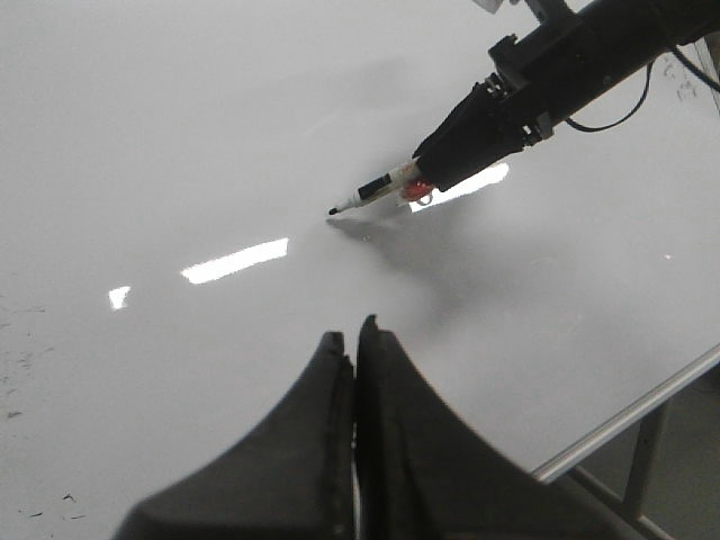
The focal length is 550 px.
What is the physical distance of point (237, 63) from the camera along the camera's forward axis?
1.447 feet

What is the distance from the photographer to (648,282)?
0.59 metres

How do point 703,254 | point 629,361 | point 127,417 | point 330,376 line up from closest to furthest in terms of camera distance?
1. point 330,376
2. point 127,417
3. point 629,361
4. point 703,254

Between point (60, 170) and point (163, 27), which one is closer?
point (60, 170)

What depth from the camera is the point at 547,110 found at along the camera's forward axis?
0.35m

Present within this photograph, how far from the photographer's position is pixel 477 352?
495 mm

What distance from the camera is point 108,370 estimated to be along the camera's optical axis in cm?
36.9

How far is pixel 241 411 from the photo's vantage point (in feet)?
1.33

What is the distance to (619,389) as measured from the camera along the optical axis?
1.813 ft

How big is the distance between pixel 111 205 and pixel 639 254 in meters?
0.51

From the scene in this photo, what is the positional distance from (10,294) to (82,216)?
6.5 centimetres

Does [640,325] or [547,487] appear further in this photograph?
[640,325]

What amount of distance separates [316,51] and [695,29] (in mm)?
278

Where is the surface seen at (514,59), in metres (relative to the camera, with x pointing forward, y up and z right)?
(0.360, 0.121, 0.100)

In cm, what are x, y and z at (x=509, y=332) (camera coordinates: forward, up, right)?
(51.0, -8.1, 13.7)

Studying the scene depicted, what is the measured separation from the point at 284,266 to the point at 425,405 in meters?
0.36

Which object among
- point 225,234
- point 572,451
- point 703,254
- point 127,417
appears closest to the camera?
point 127,417

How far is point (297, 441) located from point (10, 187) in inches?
14.36

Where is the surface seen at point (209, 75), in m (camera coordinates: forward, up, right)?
(0.430, 0.131, -0.117)

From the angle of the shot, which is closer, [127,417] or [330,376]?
[330,376]

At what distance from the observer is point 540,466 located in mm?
504

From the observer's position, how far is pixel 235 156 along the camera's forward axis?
430 millimetres

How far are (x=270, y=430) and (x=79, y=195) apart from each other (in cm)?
35.4
